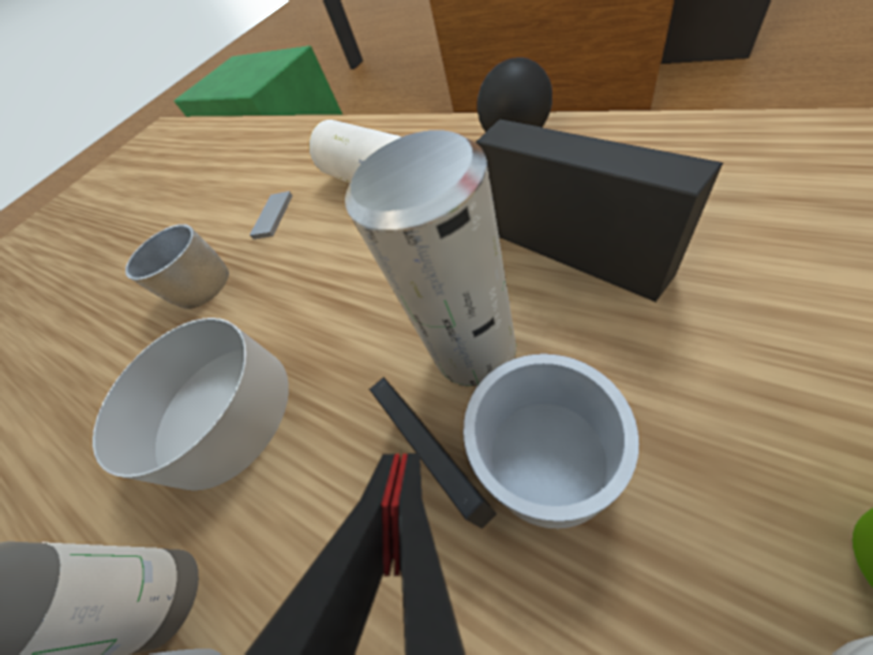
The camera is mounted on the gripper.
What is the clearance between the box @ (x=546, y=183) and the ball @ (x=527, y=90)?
approximately 0.076 m
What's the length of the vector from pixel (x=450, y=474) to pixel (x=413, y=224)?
approximately 0.104 m
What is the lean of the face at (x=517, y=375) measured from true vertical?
approximately 2°
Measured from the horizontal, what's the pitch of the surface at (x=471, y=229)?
approximately 90°
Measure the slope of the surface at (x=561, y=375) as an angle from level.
approximately 89°
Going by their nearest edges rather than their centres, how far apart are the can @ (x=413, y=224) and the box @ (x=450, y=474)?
approximately 0.028 m
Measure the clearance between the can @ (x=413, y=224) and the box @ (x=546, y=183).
approximately 0.063 m
